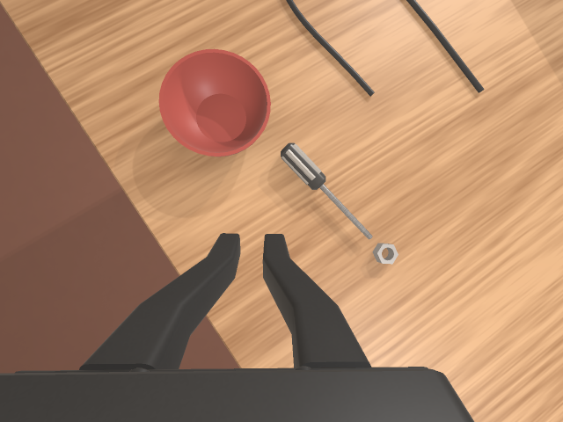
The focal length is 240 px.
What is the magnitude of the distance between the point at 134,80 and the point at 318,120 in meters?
0.18

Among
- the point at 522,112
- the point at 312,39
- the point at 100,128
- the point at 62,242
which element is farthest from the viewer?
the point at 62,242

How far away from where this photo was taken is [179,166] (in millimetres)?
228

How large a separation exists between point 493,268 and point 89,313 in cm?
116.8

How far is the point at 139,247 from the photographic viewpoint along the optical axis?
905 millimetres

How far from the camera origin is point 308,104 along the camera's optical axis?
0.24 meters

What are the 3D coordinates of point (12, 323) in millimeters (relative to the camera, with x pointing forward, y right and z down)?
(851, -960, 404)

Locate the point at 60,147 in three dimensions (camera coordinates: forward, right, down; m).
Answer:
(0.890, -0.826, -0.238)

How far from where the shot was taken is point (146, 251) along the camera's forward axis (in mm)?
907

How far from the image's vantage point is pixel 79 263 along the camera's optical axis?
88.1 centimetres

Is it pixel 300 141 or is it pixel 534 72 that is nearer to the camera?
pixel 300 141

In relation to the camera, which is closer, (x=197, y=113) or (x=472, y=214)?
(x=197, y=113)

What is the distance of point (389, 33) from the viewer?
0.838ft

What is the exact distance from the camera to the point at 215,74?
219mm

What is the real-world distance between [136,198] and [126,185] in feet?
0.05

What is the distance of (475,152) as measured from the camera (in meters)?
0.26

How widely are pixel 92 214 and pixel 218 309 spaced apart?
93.2 cm
